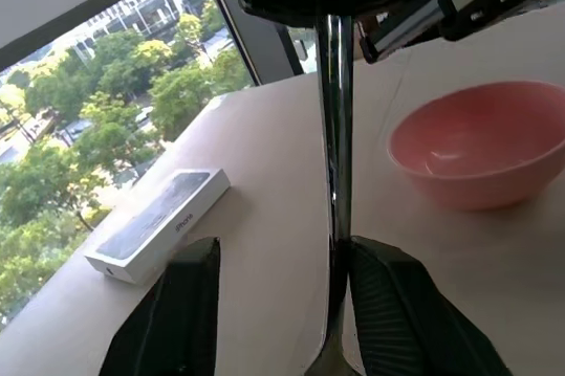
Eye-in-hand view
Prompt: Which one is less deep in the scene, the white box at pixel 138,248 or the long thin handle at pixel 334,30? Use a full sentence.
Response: The nearer to the camera, of the white box at pixel 138,248 and the long thin handle at pixel 334,30, is the long thin handle.

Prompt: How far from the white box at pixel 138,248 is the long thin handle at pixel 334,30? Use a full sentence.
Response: The 3D distance between the long thin handle at pixel 334,30 and the white box at pixel 138,248 comes to 14.9 in.

